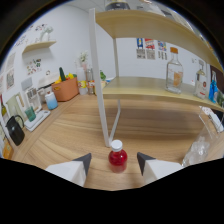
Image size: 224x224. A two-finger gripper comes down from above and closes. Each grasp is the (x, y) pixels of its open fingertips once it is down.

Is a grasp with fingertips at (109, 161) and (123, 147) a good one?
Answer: Yes

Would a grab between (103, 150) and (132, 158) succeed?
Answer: Yes

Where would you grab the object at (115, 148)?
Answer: [[106, 154], [128, 152]]

